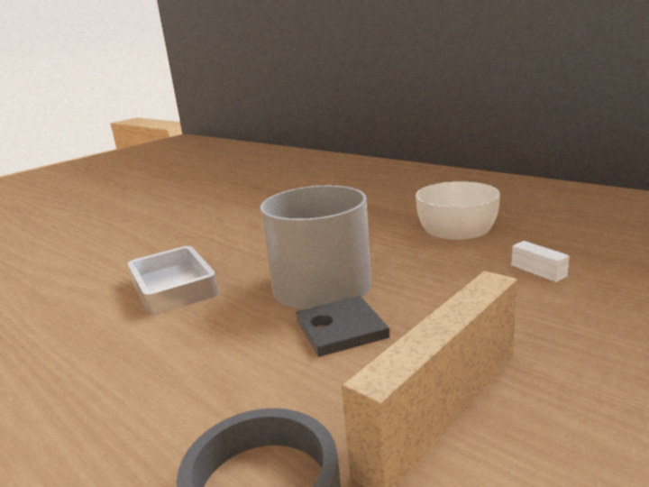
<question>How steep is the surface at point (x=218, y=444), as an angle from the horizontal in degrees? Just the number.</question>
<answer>90</answer>
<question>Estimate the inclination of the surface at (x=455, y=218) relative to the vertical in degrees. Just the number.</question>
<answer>5</answer>
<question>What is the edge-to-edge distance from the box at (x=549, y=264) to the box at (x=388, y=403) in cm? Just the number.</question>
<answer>13.8</answer>
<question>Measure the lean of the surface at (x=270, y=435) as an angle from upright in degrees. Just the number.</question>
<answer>0</answer>
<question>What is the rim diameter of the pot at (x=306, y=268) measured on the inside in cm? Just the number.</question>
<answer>9.8</answer>
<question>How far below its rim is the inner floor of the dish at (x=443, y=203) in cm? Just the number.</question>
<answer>4.2</answer>
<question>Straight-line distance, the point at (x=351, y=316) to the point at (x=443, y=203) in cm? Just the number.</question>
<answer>29.3</answer>
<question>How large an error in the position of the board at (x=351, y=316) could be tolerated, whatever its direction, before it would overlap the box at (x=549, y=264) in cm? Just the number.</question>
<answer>17.1</answer>
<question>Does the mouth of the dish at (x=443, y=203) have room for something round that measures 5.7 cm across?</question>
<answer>Yes.</answer>
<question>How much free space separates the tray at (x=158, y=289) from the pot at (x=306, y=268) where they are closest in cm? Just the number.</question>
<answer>5.8</answer>
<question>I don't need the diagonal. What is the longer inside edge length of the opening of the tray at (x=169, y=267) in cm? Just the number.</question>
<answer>9.1</answer>
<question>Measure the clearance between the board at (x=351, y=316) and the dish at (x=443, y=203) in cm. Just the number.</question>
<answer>17.3</answer>
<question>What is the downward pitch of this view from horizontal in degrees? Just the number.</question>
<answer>22</answer>
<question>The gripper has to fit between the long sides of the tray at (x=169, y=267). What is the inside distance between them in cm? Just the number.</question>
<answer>6.2</answer>
